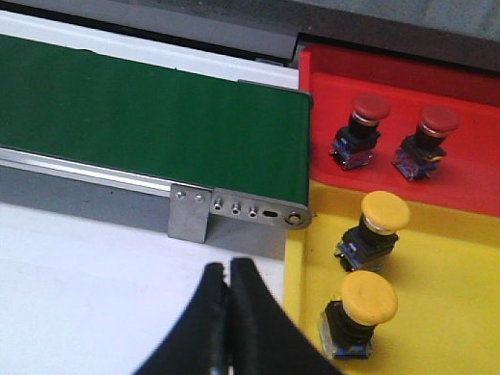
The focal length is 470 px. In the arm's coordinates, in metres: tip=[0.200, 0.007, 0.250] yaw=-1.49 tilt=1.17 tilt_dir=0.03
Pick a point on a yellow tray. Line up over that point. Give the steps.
Yellow tray: at (456, 348)
Where the gripper would land: below the picture
Gap right in the picture ≈ 0.200 m
Gap up in the picture ≈ 0.110 m
Picture right, in the arm's axes = (cos(yaw), sin(yaw)) = (cos(-1.49), sin(-1.49)) = (0.081, -0.997)
Picture up, in the arm's axes = (-sin(yaw), cos(yaw)) = (0.997, 0.081)
Move = gap right × picture right + gap up × picture up = 0.200 × (0.081, -0.997) + 0.110 × (0.997, 0.081) = (0.126, -0.190) m
New position = tip + move = (0.200, 0.007) + (0.126, -0.190) = (0.326, -0.183) m
Length of the move = √(0.126² + (-0.190)²) = 0.228 m
Lined up before moving (within 0.02 m)? 0.228 ≥ 0.02, so no
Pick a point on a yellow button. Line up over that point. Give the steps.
Yellow button: at (368, 297)
Where the gripper would land: below the picture
Gap right in the picture ≈ 0.106 m
Gap up in the picture ≈ 0.104 m
Picture right, in the arm's axes = (cos(yaw), sin(yaw)) = (cos(-1.49), sin(-1.49)) = (0.081, -0.997)
Picture up, in the arm's axes = (-sin(yaw), cos(yaw)) = (0.997, 0.081)
Move = gap right × picture right + gap up × picture up = 0.106 × (0.081, -0.997) + 0.104 × (0.997, 0.081) = (0.112, -0.097) m
New position = tip + move = (0.200, 0.007) + (0.112, -0.097) = (0.312, -0.090) m
Length of the move = √(0.112² + (-0.097)²) = 0.148 m
Lined up before moving (within 0.02 m)? 0.148 ≥ 0.02, so no
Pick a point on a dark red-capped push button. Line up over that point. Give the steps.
Dark red-capped push button: at (373, 107)
Where the gripper would land: below the picture
Gap right in the picture ≈ 0.155 m
Gap up in the picture ≈ 0.308 m
Picture right, in the arm's axes = (cos(yaw), sin(yaw)) = (cos(-1.49), sin(-1.49)) = (0.081, -0.997)
Picture up, in the arm's axes = (-sin(yaw), cos(yaw)) = (0.997, 0.081)
Move = gap right × picture right + gap up × picture up = 0.155 × (0.081, -0.997) + 0.308 × (0.997, 0.081) = (0.320, -0.130) m
New position = tip + move = (0.200, 0.007) + (0.320, -0.130) = (0.520, -0.123) m
Length of the move = √(0.320² + (-0.130)²) = 0.345 m
Lined up before moving (within 0.02 m)? 0.345 ≥ 0.02, so no
